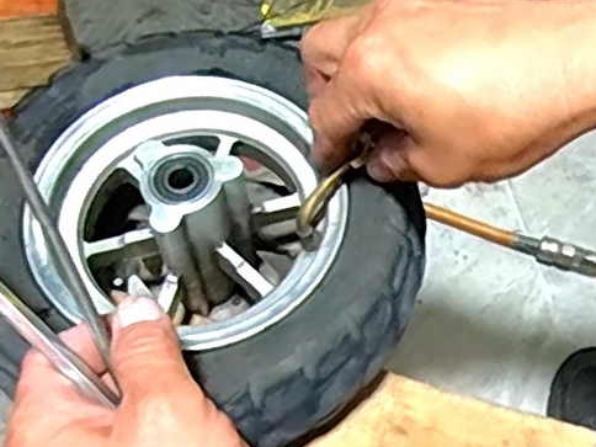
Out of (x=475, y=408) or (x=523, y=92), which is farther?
(x=475, y=408)

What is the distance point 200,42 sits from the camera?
0.456m

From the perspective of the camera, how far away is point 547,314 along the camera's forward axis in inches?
32.00

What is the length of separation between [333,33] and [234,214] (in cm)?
11.4

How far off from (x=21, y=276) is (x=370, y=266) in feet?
0.553

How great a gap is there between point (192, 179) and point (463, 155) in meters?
0.145

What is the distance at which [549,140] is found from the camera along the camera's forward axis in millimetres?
305

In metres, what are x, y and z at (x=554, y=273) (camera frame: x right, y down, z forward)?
(0.277, 0.054, 0.828)

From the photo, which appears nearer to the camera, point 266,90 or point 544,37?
point 544,37

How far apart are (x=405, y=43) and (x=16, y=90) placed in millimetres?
713

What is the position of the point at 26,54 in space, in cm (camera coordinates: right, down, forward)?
(-30.7, -19.1, 90.3)

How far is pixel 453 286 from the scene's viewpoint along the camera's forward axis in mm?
827

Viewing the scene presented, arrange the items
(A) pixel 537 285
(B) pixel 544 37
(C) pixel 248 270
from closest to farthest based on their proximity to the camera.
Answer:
(B) pixel 544 37
(C) pixel 248 270
(A) pixel 537 285

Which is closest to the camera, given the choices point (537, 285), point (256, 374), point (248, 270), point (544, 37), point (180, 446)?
point (180, 446)

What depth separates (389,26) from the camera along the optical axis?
32.5 cm

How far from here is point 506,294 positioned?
82.2cm

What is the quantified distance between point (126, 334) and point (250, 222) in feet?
0.478

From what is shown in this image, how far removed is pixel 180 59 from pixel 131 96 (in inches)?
1.40

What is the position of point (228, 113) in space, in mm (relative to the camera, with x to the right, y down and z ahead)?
(-40, -63, 450)

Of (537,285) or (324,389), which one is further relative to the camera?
(537,285)

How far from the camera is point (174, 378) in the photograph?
275mm

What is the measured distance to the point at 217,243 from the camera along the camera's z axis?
0.418 meters

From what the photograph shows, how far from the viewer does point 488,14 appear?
12.27 inches
